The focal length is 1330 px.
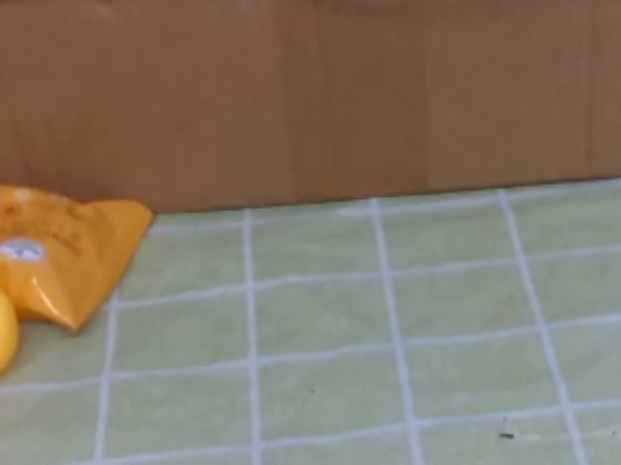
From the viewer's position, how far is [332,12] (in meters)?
0.470

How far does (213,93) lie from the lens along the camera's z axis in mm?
491

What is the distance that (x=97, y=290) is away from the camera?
1.571ft

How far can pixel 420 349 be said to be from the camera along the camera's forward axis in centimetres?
44.4

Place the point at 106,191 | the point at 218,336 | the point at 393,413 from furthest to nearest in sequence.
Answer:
1. the point at 106,191
2. the point at 218,336
3. the point at 393,413

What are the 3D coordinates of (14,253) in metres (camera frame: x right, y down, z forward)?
(-0.102, 0.008, 0.469)

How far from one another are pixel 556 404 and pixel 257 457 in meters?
0.096

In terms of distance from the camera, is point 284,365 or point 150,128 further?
point 150,128

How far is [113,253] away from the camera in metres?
0.494

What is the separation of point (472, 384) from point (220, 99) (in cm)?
14.4

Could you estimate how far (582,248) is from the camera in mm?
481

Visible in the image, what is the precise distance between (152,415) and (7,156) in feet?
0.423

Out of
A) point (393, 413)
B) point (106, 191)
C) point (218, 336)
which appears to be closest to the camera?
point (393, 413)

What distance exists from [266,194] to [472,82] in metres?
0.091

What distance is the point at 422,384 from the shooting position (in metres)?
0.430

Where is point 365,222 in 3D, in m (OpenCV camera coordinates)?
(0.021, -0.004, 0.508)

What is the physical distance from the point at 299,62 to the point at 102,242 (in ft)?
0.318

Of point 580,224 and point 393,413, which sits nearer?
point 393,413

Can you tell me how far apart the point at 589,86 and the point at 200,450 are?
0.197 meters

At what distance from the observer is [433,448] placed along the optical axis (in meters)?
0.406

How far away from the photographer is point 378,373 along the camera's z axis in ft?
1.433

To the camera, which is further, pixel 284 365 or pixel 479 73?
pixel 479 73

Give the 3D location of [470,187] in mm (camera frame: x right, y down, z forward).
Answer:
(62, -18, 516)
